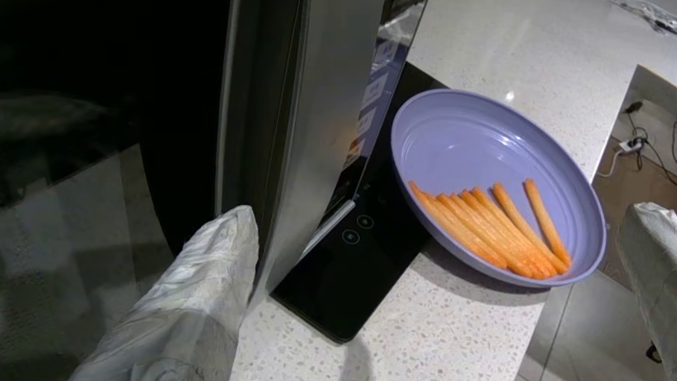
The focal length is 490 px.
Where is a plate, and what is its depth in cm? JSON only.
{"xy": [466, 145], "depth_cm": 41.2}
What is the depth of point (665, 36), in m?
0.828
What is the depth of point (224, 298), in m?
0.097
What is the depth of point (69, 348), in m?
0.231
